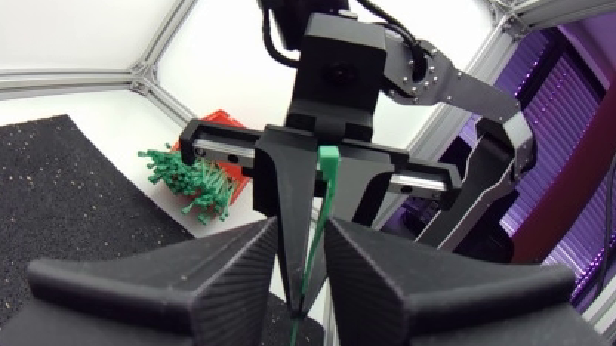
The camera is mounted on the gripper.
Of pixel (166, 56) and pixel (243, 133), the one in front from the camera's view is pixel (243, 133).
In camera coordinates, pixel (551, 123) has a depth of 2.250 metres.
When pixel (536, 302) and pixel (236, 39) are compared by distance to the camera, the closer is pixel (536, 302).
